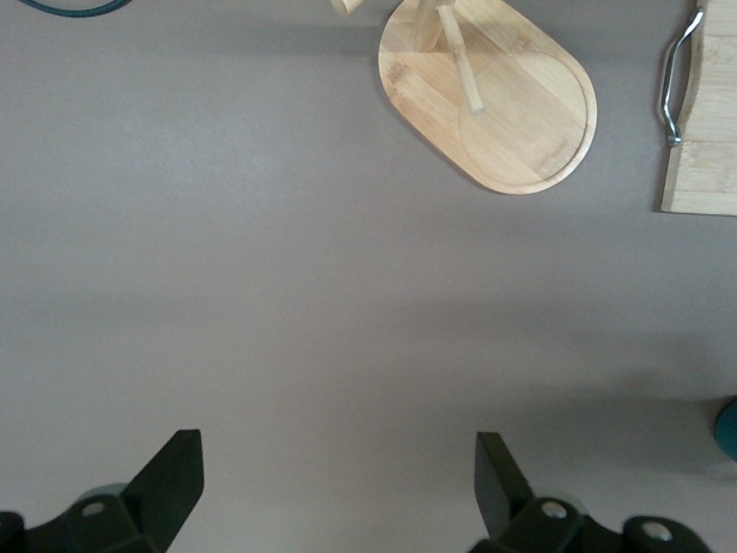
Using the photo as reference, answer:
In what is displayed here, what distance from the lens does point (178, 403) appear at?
1.614ft

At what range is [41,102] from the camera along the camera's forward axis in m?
0.436

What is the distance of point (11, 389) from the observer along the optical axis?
1.604 ft

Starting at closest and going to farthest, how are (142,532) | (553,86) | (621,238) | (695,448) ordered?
(142,532) < (553,86) < (621,238) < (695,448)

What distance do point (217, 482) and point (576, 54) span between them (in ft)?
1.872

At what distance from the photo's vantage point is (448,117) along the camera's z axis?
0.430 meters

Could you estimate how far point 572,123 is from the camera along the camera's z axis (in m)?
0.431

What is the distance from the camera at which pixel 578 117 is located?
43.0 centimetres

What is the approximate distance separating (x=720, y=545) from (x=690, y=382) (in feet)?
0.674

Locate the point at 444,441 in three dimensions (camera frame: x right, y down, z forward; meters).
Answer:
(0.082, 0.179, 0.500)

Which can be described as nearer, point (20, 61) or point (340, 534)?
point (20, 61)

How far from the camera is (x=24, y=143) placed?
0.443 meters

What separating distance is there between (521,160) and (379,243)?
154 mm

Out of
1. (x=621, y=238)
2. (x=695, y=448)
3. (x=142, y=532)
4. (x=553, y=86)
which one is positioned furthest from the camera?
(x=695, y=448)

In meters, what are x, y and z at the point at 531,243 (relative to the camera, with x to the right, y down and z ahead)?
(0.162, -0.033, 0.461)

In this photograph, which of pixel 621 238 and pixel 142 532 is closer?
pixel 142 532

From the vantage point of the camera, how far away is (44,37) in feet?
1.398

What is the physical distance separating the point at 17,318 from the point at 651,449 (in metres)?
0.690

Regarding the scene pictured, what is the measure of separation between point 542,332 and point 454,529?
0.248 metres

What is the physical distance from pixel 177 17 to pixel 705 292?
1.899ft

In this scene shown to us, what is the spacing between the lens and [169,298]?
1.544ft

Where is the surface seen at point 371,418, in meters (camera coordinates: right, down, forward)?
(0.003, 0.152, 0.495)

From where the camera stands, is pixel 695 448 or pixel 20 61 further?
pixel 695 448
